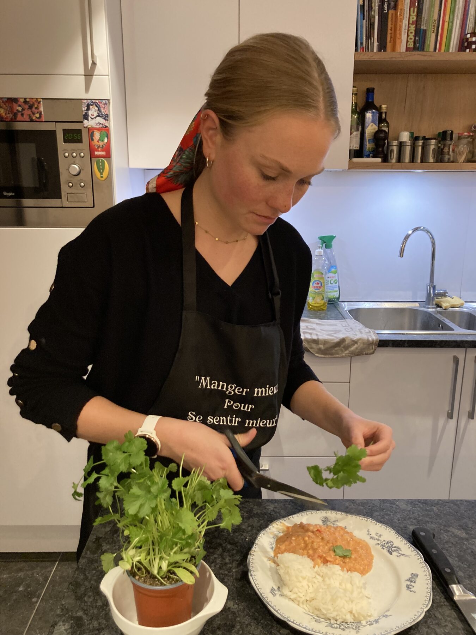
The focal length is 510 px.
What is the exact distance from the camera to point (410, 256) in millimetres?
2408

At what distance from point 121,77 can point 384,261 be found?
1.40 metres

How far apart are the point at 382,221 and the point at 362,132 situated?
417 mm

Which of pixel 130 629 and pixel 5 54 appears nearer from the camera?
pixel 130 629

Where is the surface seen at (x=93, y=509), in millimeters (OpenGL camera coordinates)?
(-298, -395, -1046)

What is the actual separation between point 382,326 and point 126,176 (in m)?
1.32

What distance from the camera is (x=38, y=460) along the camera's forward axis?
198 cm

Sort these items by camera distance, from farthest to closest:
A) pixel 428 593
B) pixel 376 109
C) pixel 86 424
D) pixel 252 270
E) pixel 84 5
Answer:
pixel 376 109 → pixel 84 5 → pixel 252 270 → pixel 86 424 → pixel 428 593

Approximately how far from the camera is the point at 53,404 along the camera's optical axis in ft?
2.89

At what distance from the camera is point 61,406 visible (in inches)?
34.5

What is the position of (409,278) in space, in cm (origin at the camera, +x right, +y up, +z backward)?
(83, 19, -244)

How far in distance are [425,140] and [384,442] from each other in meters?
1.75

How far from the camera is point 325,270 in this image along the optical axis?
2328 millimetres

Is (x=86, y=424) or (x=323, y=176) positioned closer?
(x=86, y=424)

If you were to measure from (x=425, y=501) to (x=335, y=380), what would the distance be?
93 centimetres

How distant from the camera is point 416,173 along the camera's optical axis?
7.57ft

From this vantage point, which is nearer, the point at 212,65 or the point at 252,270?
the point at 252,270

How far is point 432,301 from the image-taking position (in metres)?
2.34

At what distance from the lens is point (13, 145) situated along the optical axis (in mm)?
1803

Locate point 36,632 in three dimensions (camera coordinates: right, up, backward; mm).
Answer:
(-691, -1081, -1741)

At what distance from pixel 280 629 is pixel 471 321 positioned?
6.21 feet

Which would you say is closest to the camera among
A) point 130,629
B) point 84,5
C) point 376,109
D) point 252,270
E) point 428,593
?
point 130,629

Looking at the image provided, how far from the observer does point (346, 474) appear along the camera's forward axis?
0.73 m
